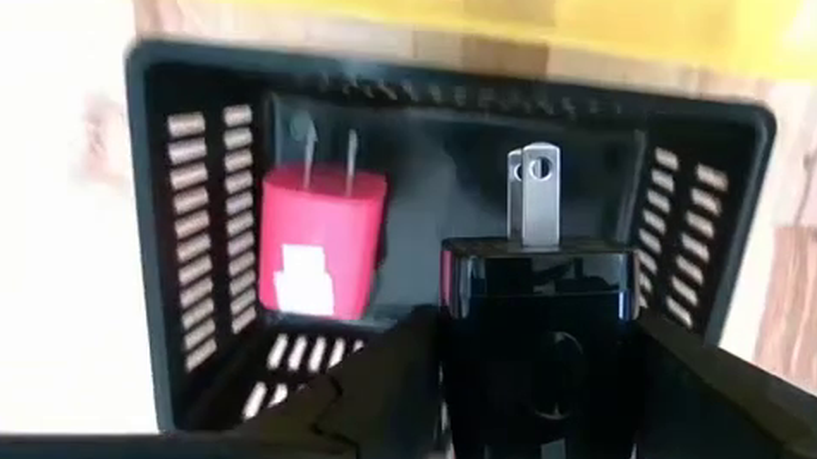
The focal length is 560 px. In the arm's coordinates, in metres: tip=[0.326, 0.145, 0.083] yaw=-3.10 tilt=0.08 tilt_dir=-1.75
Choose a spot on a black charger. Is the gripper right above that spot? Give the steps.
Black charger: at (542, 379)
Spot straight below the gripper: (534, 332)
Offset right in the image ~ -0.001 m
Offset up in the image ~ 0.002 m
Image right, in the arm's axes = (cos(yaw), sin(yaw)) = (cos(-3.10), sin(-3.10)) = (-0.999, -0.042)
Image up, in the arm's axes = (-sin(yaw), cos(yaw)) = (0.042, -0.999)
Move = offset right * image right + offset up * image up = -0.001 * (-0.999, -0.042) + 0.002 * (0.042, -0.999) = (0.001, -0.002) m
Goal = tip + move = (0.326, 0.145) + (0.001, -0.002) = (0.327, 0.143) m
Distance to move = sqrt(0.001**2 + (-0.002)**2) = 0.002 m
Lined up (within 0.02 m)? 0.002 < 0.02, so yes
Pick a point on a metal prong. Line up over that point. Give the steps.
Metal prong: at (539, 153)
Spot straight below the gripper: (534, 332)
Offset right in the image ~ -0.001 m
Offset up in the image ~ 0.036 m
Image right, in the arm's axes = (cos(yaw), sin(yaw)) = (cos(-3.10), sin(-3.10)) = (-0.999, -0.042)
Image up, in the arm's axes = (-sin(yaw), cos(yaw)) = (0.042, -0.999)
Move = offset right * image right + offset up * image up = -0.001 * (-0.999, -0.042) + 0.036 * (0.042, -0.999) = (0.003, -0.036) m
Goal = tip + move = (0.326, 0.145) + (0.003, -0.036) = (0.329, 0.109) m
Distance to move = sqrt(0.003**2 + (-0.036)**2) = 0.036 m
Lined up already (within 0.02 m)? 0.036 >= 0.02, so no
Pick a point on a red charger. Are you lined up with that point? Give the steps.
Red charger: at (320, 198)
Spot straight below the gripper: (534, 332)
Offset right in the image ~ -0.055 m
Offset up in the image ~ 0.015 m
Image right, in the arm's axes = (cos(yaw), sin(yaw)) = (cos(-3.10), sin(-3.10)) = (-0.999, -0.042)
Image up, in the arm's axes = (-sin(yaw), cos(yaw)) = (0.042, -0.999)
Move = offset right * image right + offset up * image up = -0.055 * (-0.999, -0.042) + 0.015 * (0.042, -0.999) = (0.056, -0.013) m
Goal = tip + move = (0.326, 0.145) + (0.056, -0.013) = (0.382, 0.132) m
Distance to move = sqrt(0.056**2 + (-0.013)**2) = 0.057 m
Lined up (within 0.02 m)? 0.057 >= 0.02, so no
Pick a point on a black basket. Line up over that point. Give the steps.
Black basket: at (664, 155)
Spot straight below the gripper: (534, 332)
Offset right in the image ~ 0.049 m
Offset up in the image ~ 0.024 m
Image right, in the arm's axes = (cos(yaw), sin(yaw)) = (cos(-3.10), sin(-3.10)) = (-0.999, -0.042)
Image up, in the arm's axes = (-sin(yaw), cos(yaw)) = (0.042, -0.999)
Move = offset right * image right + offset up * image up = 0.049 * (-0.999, -0.042) + 0.024 * (0.042, -0.999) = (-0.048, -0.026) m
Goal = tip + move = (0.326, 0.145) + (-0.048, -0.026) = (0.278, 0.119) m
Distance to move = sqrt((-0.048)**2 + (-0.026)**2) = 0.055 m
Lined up already (within 0.02 m)? 0.055 >= 0.02, so no
